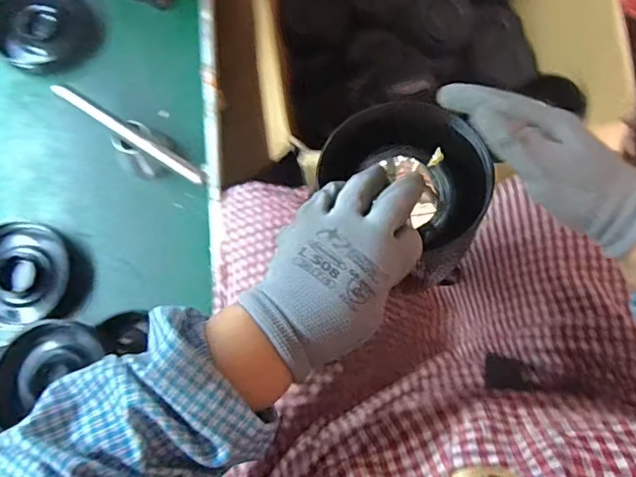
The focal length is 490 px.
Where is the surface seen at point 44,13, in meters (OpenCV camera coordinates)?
(-0.348, -0.287, 0.633)

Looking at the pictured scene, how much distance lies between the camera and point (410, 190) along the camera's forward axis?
1.104 ft

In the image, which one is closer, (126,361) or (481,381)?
(126,361)

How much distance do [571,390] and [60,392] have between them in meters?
0.423

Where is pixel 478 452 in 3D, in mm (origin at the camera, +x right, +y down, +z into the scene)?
(91, 121, 280)

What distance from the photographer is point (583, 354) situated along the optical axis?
45.5 centimetres

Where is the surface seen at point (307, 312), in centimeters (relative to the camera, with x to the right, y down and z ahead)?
(-0.6, 4.4, 29.4)

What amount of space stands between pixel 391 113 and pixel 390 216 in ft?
0.374

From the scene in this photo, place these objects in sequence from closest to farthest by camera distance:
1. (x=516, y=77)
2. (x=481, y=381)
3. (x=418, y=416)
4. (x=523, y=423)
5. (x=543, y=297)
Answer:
(x=523, y=423) < (x=418, y=416) < (x=481, y=381) < (x=543, y=297) < (x=516, y=77)

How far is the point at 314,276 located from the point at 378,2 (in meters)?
0.768

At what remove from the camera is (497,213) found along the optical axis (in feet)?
1.781

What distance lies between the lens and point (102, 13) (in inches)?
25.79

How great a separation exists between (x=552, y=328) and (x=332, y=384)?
21.7cm

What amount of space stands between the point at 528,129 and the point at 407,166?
11.0cm

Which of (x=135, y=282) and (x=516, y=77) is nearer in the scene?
(x=135, y=282)

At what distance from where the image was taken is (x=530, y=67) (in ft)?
2.949

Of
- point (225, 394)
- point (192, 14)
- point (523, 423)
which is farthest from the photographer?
point (192, 14)

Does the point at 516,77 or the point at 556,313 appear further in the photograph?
the point at 516,77

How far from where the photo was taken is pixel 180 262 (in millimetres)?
574

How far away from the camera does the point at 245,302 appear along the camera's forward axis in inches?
11.90

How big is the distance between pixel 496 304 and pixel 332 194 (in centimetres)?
28.5

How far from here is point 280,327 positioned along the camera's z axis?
289mm

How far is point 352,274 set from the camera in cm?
29.6
